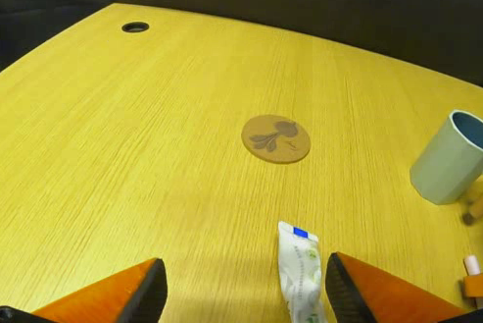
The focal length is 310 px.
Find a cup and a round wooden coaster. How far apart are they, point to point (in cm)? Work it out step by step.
Cup: pixel (465, 147), depth: about 25.4 cm
Round wooden coaster: pixel (273, 134), depth: about 37.4 cm
Difference in the image plane: about 18.3 cm
Depth difference = 37.4 - 25.4 = 12.0 cm
Straight-line distance = sqrt(difference in the image plane^2 + depth difference^2) = sqrt(18.3^2 + 12.0^2) = 21.9 cm
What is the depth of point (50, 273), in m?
0.196
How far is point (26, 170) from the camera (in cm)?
27.6
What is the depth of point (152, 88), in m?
0.423
